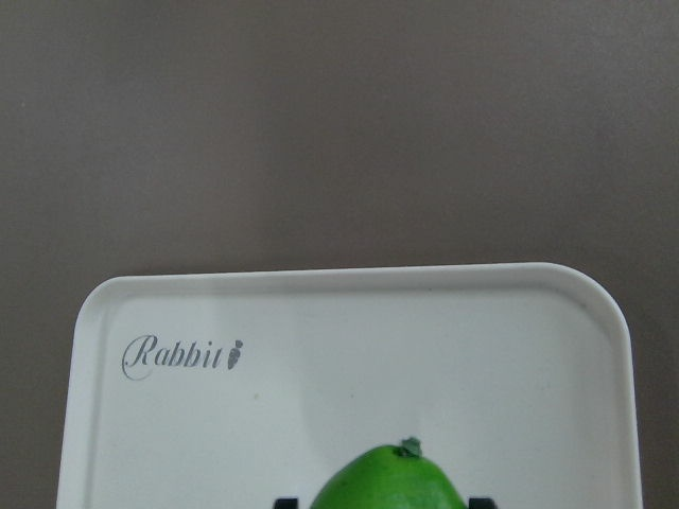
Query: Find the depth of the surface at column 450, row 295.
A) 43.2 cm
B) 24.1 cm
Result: B) 24.1 cm
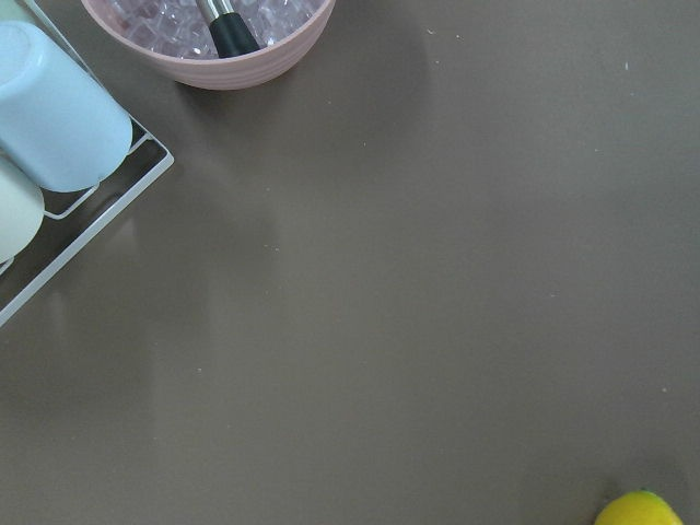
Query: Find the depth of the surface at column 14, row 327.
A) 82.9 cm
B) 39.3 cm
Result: B) 39.3 cm
